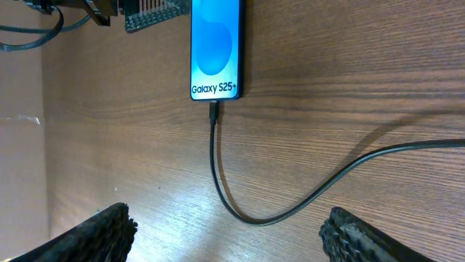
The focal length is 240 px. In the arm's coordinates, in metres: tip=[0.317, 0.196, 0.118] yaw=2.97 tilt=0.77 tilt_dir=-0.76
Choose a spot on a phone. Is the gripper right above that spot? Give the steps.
Phone: pixel (216, 32)
Where the gripper would land: (328, 169)
Offset right in the image ~ -0.118 m
Offset up in the image ~ 0.136 m
Image right, in the arm's axes = (cos(yaw), sin(yaw)) = (cos(2.97), sin(2.97)) = (-0.985, 0.171)
Image up, in the arm's axes = (-sin(yaw), cos(yaw)) = (-0.171, -0.985)
Move = offset right * image right + offset up * image up = -0.118 * (-0.985, 0.171) + 0.136 * (-0.171, -0.985) = (0.093, -0.154) m
Goal = tip + move = (0.317, 0.196) + (0.093, -0.154) = (0.410, 0.042) m
Length of the move = sqrt(0.093**2 + (-0.154)**2) = 0.180 m
Lined up (within 0.02 m)? 0.180 >= 0.02, so no
